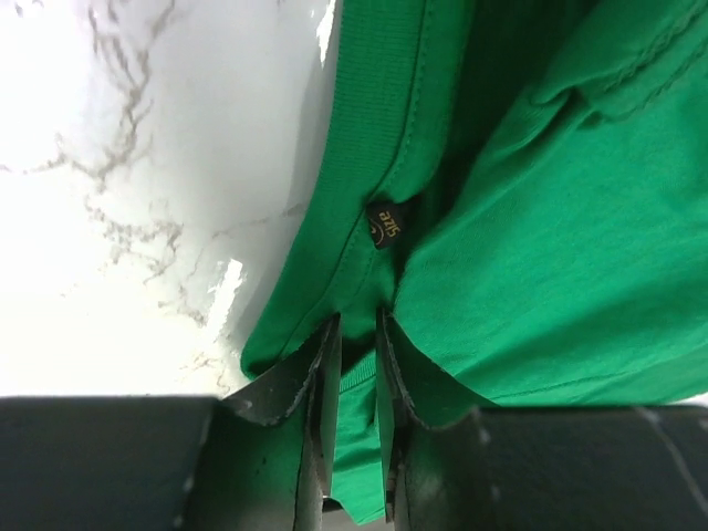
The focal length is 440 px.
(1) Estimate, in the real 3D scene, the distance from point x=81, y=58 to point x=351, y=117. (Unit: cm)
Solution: ~5.1 cm
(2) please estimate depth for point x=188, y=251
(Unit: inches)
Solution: ~4.3 in
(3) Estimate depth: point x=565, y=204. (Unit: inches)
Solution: ~5.0 in
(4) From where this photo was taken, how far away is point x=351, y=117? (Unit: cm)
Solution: ~9.5 cm
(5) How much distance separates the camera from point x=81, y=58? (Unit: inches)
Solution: ~2.8 in
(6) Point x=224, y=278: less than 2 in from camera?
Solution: no
